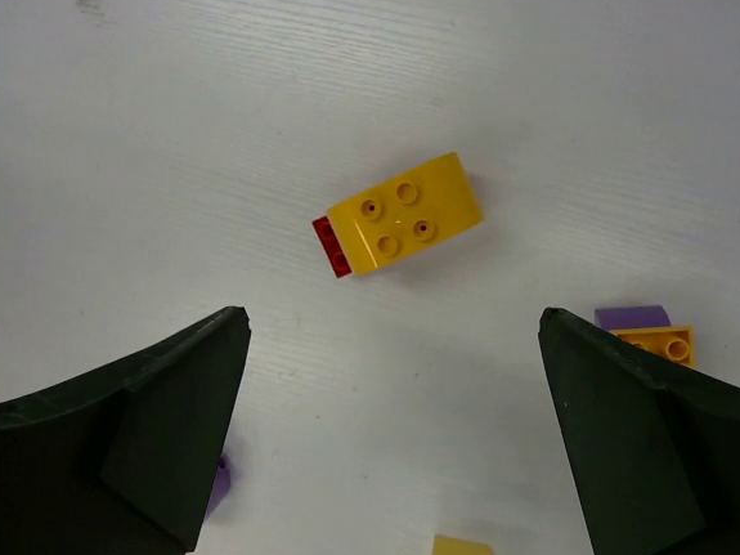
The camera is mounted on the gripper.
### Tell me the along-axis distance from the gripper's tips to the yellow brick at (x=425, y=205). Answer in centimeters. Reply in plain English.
In the gripper's forward direction, the gap from the tips to the yellow brick at (x=425, y=205) measures 6.3 cm.

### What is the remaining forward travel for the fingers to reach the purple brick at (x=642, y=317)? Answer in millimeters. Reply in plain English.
The forward offset of the purple brick at (x=642, y=317) from the gripper's fingertips along the tool axis is 51 mm.

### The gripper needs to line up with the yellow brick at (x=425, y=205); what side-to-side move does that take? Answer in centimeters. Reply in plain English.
The lateral move that lines the hand up with the yellow brick at (x=425, y=205) is 1.3 cm right.

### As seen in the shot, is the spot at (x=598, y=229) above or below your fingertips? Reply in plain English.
In the shot, the spot at (x=598, y=229) is above the fingertips.

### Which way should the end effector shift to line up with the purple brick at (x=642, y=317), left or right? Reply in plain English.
From the hand's current position, the purple brick at (x=642, y=317) is to the right.

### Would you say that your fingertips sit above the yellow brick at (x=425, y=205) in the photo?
No.

